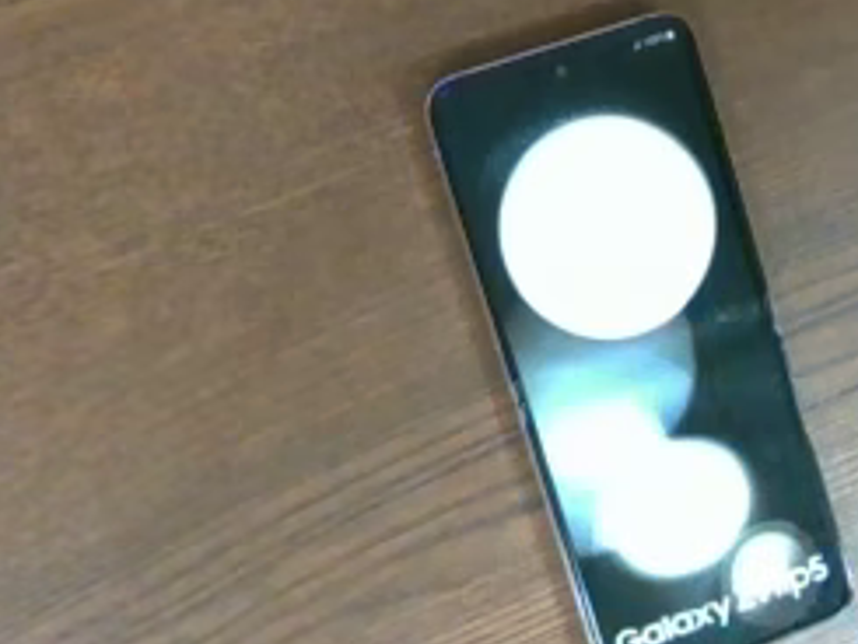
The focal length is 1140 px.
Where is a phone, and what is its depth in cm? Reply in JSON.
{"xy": [576, 127], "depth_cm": 28.5}
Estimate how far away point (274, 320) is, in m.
0.281
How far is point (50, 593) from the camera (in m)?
0.273
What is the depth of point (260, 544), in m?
0.281
